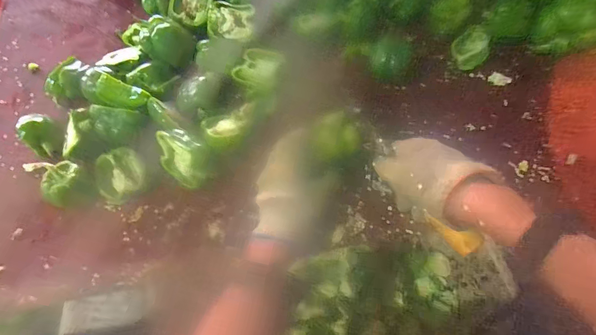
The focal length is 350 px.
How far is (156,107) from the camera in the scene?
0.50 meters

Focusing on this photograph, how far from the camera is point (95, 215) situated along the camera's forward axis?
476 millimetres

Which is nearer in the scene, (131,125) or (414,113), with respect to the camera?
(131,125)

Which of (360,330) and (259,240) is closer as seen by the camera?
(259,240)

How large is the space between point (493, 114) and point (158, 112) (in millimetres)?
493

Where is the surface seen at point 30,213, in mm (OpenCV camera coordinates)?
(-367, 63, 484)

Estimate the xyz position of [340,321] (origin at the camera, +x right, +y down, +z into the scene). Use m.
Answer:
(0.072, 0.257, 0.592)

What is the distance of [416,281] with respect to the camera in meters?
0.68

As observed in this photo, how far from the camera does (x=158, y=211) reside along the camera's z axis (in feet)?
1.59

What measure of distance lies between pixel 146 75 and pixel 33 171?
21.4 cm

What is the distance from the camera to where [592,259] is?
0.843 ft

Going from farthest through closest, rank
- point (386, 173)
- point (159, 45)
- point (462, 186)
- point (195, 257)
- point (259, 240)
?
point (159, 45) → point (195, 257) → point (259, 240) → point (386, 173) → point (462, 186)

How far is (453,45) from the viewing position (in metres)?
0.56

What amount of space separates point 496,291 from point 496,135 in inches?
9.21

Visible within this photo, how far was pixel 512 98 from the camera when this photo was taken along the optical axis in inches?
21.34

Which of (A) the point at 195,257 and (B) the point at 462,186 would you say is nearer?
(B) the point at 462,186

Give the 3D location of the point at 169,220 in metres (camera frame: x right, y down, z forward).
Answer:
(-0.175, 0.072, 0.482)

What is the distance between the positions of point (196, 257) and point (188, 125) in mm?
181

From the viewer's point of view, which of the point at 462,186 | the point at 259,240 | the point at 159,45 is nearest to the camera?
the point at 462,186

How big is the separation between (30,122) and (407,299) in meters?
0.65

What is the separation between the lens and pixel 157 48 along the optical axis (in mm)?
524

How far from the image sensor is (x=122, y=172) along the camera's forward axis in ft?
1.59

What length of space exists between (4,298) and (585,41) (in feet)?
2.81
